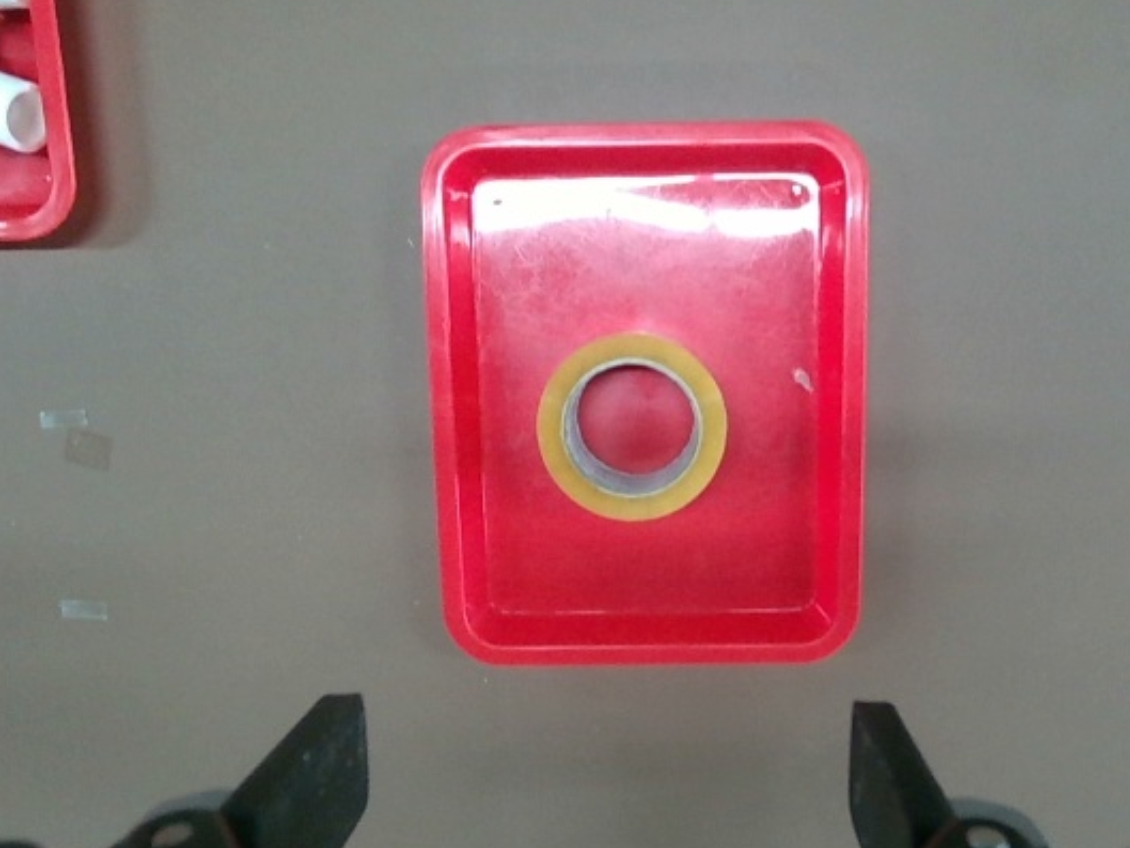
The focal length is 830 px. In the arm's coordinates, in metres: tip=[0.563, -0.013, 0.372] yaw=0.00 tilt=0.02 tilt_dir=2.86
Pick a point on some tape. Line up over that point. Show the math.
Tape: pixel (614, 492)
Going straight down, the gripper lands at: (659, 448)
Error right in the image ≈ -0.026 m
Error up in the image ≈ -0.019 m
Image right, in the arm's axes = (cos(yaw), sin(yaw)) = (cos(0.00), sin(0.00)) = (1.000, 0.000)
Image up, in the arm's axes = (-sin(yaw), cos(yaw)) = (0.000, 1.000)
Move = error right * image right + error up * image up = -0.026 * (1.000, 0.000) + (-0.019) * (0.000, 1.000) = (-0.026, -0.019) m
New position = tip + move = (0.563, -0.013) + (-0.026, -0.019) = (0.537, -0.032) m
Length of the move = sqrt((-0.026)^2 + (-0.019)^2) = 0.032 m
Lined up before the move (within 0.02 m)? 0.032 >= 0.02, so no
